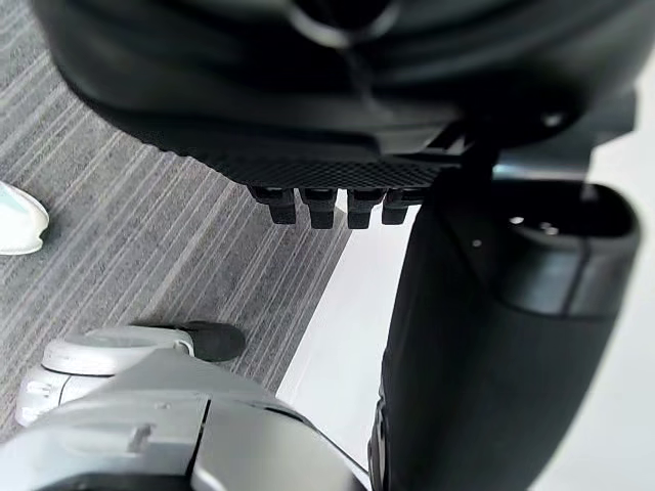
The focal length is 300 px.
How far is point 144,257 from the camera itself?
56.4 cm

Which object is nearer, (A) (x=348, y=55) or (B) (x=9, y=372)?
(A) (x=348, y=55)

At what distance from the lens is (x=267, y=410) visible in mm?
85

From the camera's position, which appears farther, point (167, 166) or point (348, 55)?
point (167, 166)

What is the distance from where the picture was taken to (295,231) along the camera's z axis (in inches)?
27.36

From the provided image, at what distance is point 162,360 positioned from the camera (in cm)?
22.5

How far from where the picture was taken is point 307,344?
0.63 metres

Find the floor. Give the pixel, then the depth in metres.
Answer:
(155,205), 0.583 metres

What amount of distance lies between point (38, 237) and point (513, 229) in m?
0.69

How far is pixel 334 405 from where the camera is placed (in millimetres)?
430

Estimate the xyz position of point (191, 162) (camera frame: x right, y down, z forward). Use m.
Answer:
(-0.302, -0.199, 0.619)

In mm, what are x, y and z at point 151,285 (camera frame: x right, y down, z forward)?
(-348, 47, 564)

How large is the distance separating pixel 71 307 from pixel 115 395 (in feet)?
1.89

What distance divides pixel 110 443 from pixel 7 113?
73.4 cm

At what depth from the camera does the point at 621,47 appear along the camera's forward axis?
0.04 meters

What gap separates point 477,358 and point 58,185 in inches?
28.00

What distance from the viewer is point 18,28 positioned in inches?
20.39
